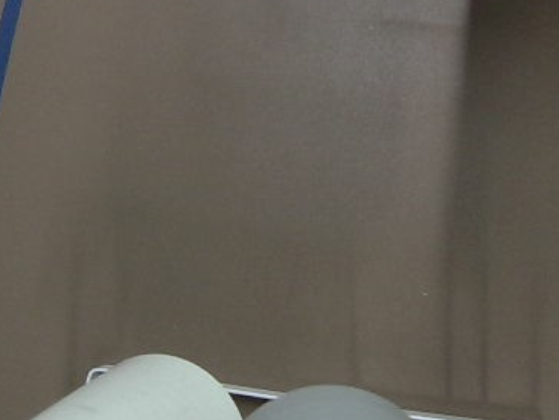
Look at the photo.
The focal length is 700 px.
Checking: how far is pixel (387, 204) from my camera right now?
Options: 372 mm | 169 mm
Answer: 372 mm
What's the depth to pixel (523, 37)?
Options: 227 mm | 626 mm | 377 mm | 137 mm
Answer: 377 mm
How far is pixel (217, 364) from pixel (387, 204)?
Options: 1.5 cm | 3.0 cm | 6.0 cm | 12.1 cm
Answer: 12.1 cm
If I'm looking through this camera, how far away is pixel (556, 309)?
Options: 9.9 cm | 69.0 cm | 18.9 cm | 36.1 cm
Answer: 36.1 cm
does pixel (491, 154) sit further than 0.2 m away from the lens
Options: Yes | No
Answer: Yes
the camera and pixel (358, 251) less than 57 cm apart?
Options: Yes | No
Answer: Yes
